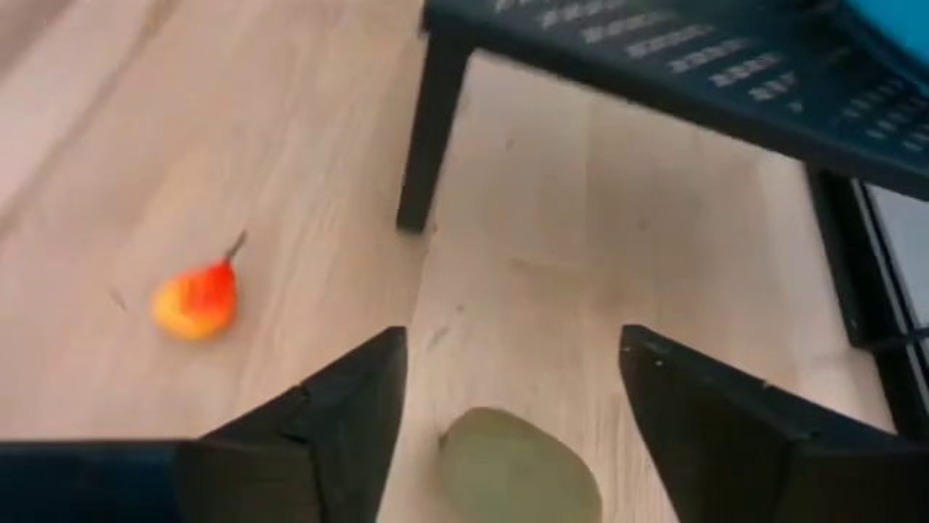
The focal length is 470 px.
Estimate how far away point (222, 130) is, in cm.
26.0
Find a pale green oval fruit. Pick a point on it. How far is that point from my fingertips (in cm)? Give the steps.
Where the fingertips would meet: pixel (512, 343), depth ~ 10.9 cm
Pale green oval fruit: pixel (517, 480), depth ~ 17.6 cm
Ahead = object depth - fingertip depth = 17.6 - 10.9 = 6.7 cm
Right of the fingertips ~ 0.9 cm
Down from the fingertips ~ 6.3 cm
Straight-line distance = sqrt(ahead**2 + right**2 + down**2) = sqrt(6.7**2 + 0.9**2 + 6.3**2) = 9.2 cm
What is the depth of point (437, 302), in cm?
24.5
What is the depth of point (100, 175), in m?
0.231
